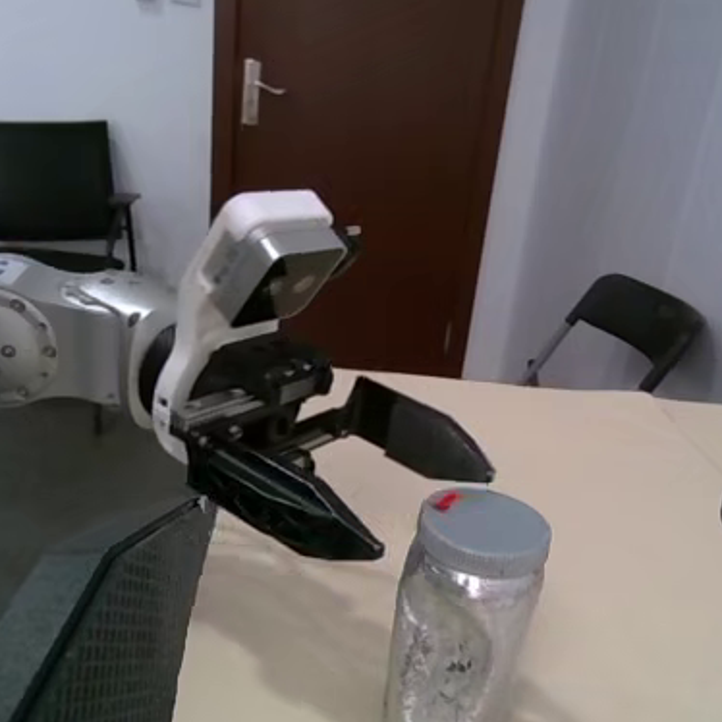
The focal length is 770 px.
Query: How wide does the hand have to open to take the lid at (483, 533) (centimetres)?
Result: 5.1 cm.
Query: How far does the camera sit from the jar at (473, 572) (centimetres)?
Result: 28.2 cm.
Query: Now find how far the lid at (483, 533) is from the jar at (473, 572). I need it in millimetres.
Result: 15 mm.
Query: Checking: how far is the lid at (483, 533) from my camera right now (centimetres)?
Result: 28.8 cm.
